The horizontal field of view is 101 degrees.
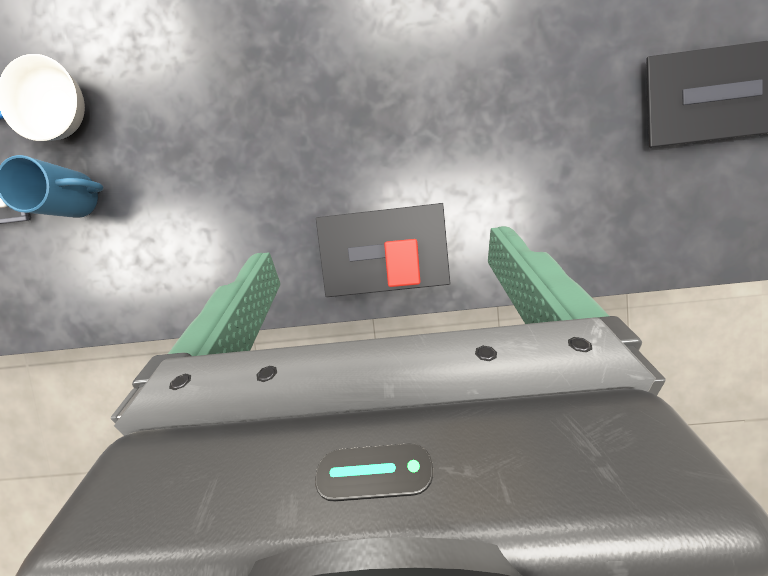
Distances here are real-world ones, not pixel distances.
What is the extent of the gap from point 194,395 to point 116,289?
68.5cm

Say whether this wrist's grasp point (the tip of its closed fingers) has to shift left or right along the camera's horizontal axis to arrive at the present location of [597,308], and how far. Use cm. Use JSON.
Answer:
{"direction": "right", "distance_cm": 6.8}

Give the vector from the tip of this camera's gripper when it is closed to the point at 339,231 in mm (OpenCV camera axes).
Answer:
(-75, -81, 377)

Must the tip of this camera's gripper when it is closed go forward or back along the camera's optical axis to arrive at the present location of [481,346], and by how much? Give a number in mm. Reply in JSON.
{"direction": "back", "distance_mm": 91}

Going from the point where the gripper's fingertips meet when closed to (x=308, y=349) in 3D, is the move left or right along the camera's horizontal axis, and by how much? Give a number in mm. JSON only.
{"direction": "left", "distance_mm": 17}

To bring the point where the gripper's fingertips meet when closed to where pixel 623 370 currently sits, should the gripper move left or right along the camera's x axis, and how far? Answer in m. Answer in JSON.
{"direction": "right", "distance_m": 0.050}

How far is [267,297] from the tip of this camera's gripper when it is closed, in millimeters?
59

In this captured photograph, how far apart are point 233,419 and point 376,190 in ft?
1.713

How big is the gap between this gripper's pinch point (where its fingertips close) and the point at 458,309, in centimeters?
42.5

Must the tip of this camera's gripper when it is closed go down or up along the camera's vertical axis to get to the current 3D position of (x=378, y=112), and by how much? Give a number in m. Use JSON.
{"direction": "up", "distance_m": 0.284}

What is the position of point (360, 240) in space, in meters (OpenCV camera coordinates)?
(-0.040, -0.082, 0.540)

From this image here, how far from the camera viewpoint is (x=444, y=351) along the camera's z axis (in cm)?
7.2

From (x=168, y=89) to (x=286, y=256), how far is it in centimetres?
35.1

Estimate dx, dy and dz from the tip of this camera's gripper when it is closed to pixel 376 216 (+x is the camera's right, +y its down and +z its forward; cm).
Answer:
(-1.1, -10.6, 37.2)

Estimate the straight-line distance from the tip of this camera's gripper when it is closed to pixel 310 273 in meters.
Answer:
0.424

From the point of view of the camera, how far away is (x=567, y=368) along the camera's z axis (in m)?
0.065

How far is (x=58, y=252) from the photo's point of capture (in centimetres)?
57.9

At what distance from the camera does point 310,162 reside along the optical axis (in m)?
0.548

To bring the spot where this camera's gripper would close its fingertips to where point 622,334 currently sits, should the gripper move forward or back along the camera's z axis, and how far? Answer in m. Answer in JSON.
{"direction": "back", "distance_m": 0.077}

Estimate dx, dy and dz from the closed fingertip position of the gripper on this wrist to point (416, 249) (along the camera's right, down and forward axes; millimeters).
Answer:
(56, -49, 363)
